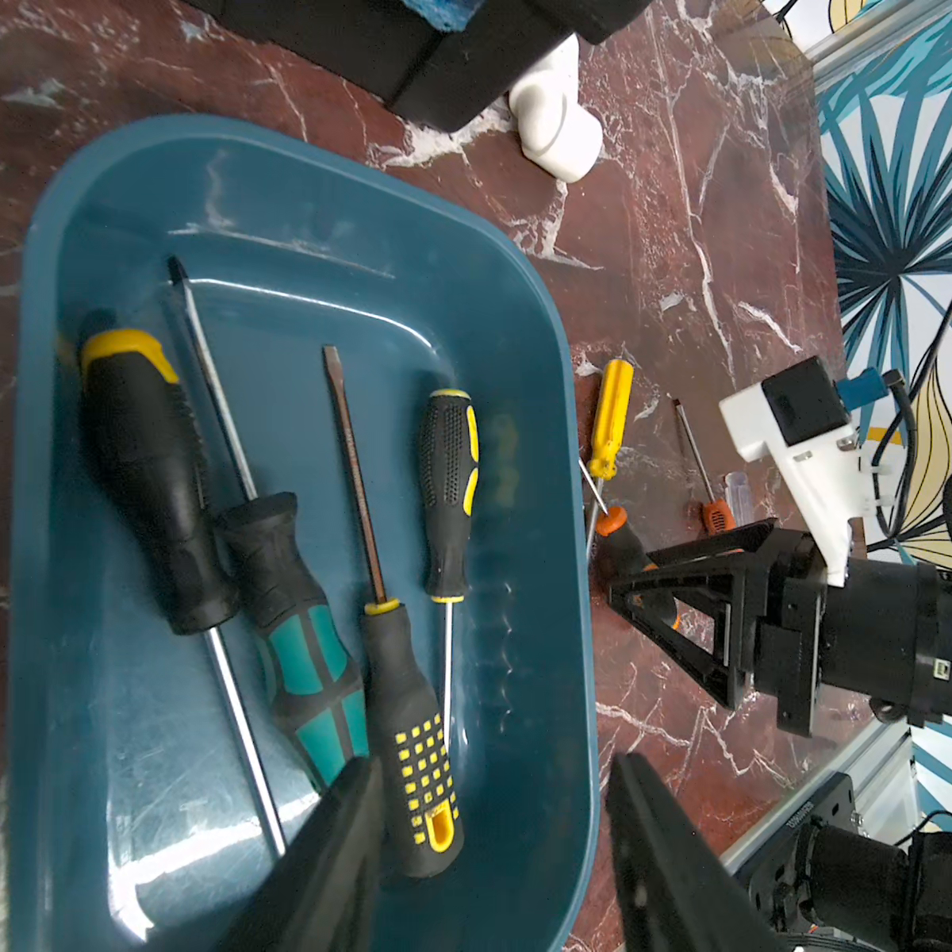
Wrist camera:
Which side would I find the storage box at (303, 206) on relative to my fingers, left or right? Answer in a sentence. In this image, the storage box at (303, 206) sits on the gripper's left.
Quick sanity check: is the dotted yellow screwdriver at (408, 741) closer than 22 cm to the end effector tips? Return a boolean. true
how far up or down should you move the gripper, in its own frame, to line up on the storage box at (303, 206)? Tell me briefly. Shift 3.3 in up.
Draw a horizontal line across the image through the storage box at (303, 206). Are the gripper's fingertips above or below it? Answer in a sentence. In the image, the gripper's fingertips are below the storage box at (303, 206).
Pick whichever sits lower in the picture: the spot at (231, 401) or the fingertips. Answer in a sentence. In the picture, the fingertips appear lower than the spot at (231, 401).
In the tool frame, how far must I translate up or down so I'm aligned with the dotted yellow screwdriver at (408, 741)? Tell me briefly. It's 3.1 in down.
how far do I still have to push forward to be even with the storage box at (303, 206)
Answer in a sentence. Projected onto the approach axis, the distance from the fingertips to the storage box at (303, 206) comes to 4.8 in.
